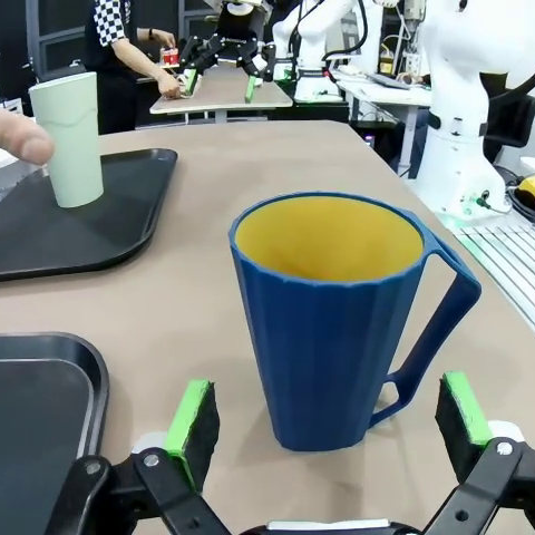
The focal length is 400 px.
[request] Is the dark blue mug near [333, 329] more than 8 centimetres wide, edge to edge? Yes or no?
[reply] Yes.
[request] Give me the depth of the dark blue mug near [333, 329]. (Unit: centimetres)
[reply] 13.6
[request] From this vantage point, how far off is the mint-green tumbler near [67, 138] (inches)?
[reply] 14.9
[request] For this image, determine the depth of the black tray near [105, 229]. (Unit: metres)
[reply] 0.376
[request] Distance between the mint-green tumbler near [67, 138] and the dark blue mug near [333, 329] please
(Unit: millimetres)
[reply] 424
